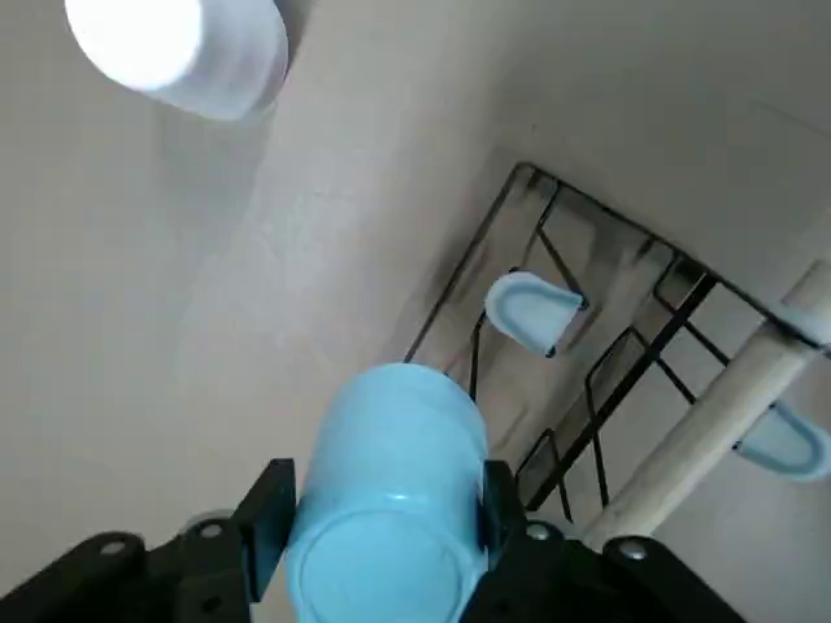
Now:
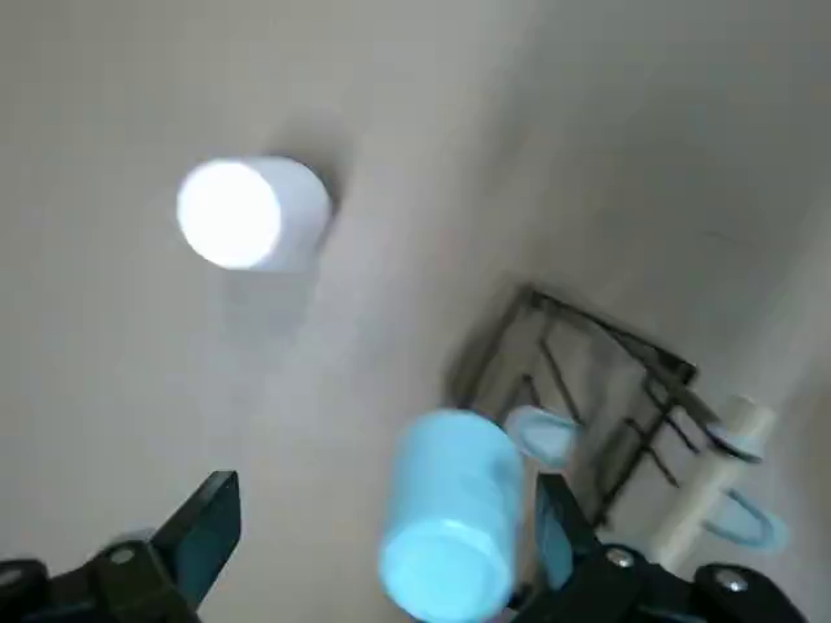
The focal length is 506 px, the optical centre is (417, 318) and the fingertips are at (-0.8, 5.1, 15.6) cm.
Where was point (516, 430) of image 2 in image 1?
[499, 296]
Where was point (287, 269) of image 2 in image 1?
[228, 119]
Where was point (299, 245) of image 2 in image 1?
[237, 81]
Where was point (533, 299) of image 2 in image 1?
[530, 177]
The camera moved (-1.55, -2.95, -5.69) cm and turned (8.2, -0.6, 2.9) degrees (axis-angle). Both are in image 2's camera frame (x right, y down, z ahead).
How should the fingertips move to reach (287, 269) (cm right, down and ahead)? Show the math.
Same point in image 1: (228, 119)
Lens distortion: small
Without the rotation = (228, 119) rotated by (-8.2, 0.6, -2.9) degrees = (234, 208)
Shift in y = 208 - 269 = -61 px
Pixels from centre = 208 - 318 = -110 px
Depth = (focal length × move down - pixels from centre × move ahead) / shift = (506 × (-2.95) - (-110) × (-5.69)) / (-61) = (-1492.7 - 625.9) / (-61) = -2118.6 / (-61) = 34.7 cm
Right of the camera = (x - centre x) × depth / focal length = (287 - 417) × 34.7 / 506 = -8.9 cm
Down from the camera = (y - centre y) × depth / focal length = (269 - 318) × 34.7 / 506 = -3.4 cm
Offset = (right, down, depth) - fingertips = (-8.9, -3.4, 34.7) - (-0.8, 5.1, 15.6) = (-8.1, -8.5, 19.1) cm
Between the fingers? no
